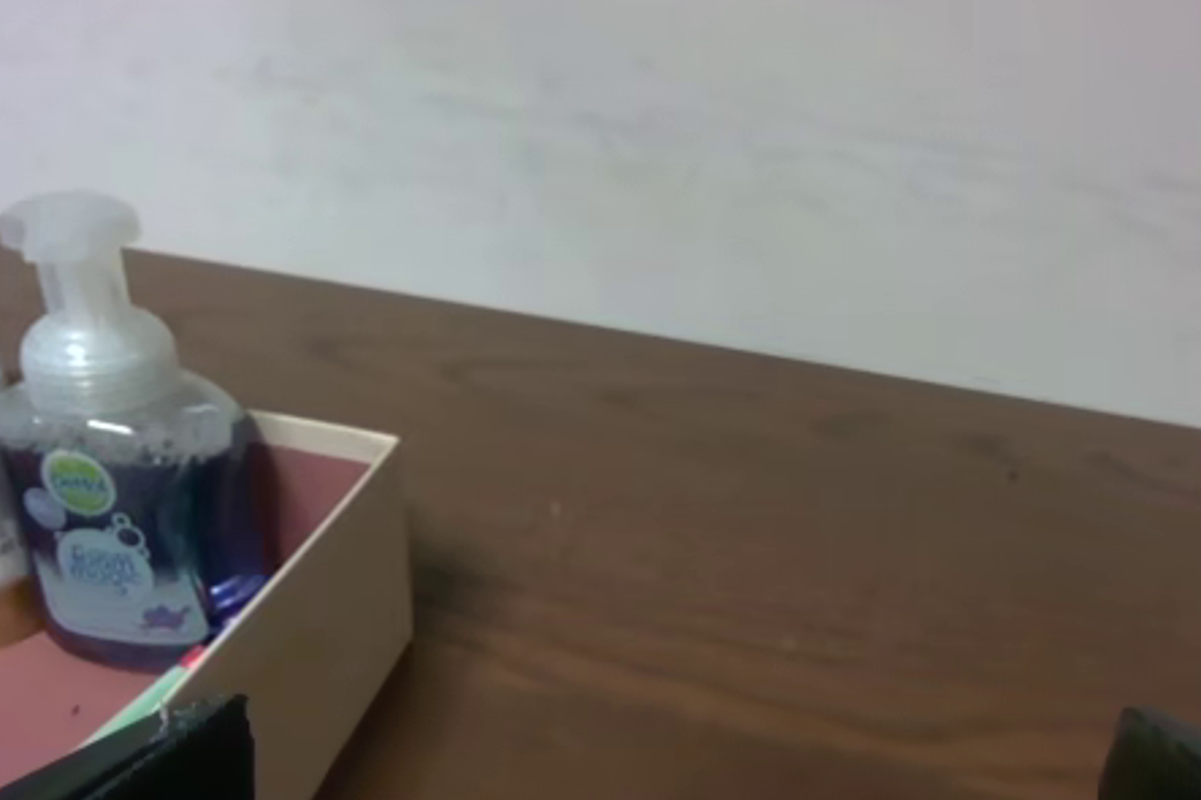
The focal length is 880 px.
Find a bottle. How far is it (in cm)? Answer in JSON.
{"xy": [117, 432], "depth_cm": 26.9}
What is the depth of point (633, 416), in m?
0.529
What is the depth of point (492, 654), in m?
0.347
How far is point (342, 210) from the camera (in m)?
0.638
